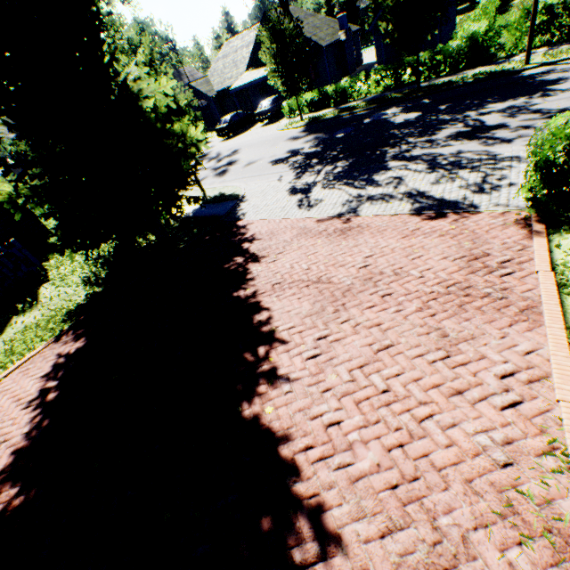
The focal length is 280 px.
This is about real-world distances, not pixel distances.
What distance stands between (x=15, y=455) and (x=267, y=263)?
19.7 ft

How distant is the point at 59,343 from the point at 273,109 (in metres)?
25.5

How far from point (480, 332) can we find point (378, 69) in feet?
69.6

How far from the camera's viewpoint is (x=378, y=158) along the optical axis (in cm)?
1136

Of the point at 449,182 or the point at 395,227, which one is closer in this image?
the point at 395,227

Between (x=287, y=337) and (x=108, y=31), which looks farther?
(x=108, y=31)

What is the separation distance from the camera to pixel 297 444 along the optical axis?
3490mm

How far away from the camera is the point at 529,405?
315cm

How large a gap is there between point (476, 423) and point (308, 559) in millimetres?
2202

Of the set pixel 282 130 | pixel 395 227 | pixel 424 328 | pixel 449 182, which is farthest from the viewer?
pixel 282 130

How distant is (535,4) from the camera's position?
12242mm

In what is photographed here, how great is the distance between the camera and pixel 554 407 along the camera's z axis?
10.1ft

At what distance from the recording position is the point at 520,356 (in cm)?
364

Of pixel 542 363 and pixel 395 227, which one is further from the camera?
pixel 395 227

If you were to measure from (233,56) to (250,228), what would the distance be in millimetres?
36700

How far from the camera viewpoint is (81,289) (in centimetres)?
979

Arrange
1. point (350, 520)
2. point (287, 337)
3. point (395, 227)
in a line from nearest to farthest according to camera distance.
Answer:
point (350, 520) → point (287, 337) → point (395, 227)

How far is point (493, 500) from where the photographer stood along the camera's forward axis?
2588mm

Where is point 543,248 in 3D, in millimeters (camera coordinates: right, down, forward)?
(4635, -662, 5105)

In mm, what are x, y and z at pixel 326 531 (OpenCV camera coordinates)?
(398, 2369, 2742)

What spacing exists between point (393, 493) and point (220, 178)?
17.5 metres

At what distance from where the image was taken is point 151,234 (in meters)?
12.6

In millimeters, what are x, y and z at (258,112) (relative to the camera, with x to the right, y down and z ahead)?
(-2367, -15523, 25672)
